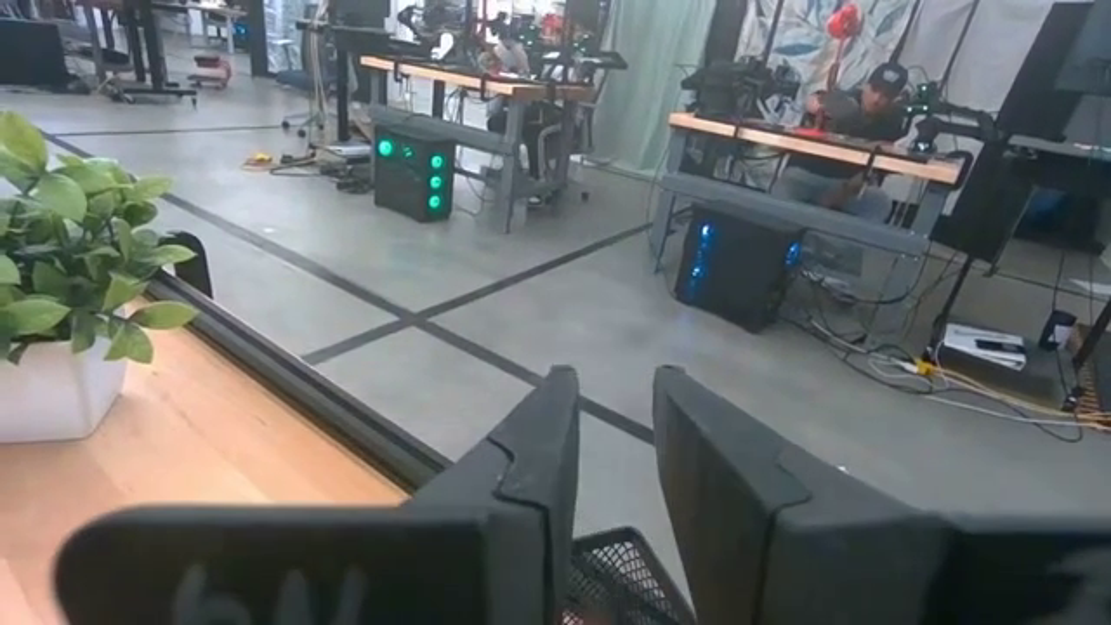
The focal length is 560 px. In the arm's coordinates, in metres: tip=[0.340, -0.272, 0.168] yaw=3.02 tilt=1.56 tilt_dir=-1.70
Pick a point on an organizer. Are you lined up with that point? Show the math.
Organizer: pixel (611, 570)
Where the gripper would land if lowered vertically: below the image
Error right in the image ≈ 0.018 m
Error up in the image ≈ 0.036 m
Image right, in the arm's axes = (cos(yaw), sin(yaw)) = (cos(3.02), sin(3.02)) = (-0.993, 0.121)
Image up, in the arm's axes = (-sin(yaw), cos(yaw)) = (-0.121, -0.993)
Move = error right × image right + error up × image up = 0.018 × (-0.993, 0.121) + 0.036 × (-0.121, -0.993) = (-0.022, -0.034) m
Target = tip + move = (0.340, -0.272) + (-0.022, -0.034) = (0.318, -0.306) m
Length of the move = √((-0.022)² + (-0.034)²) = 0.040 m
Lined up (within 0.02 m)? 0.040 ≥ 0.02, so no
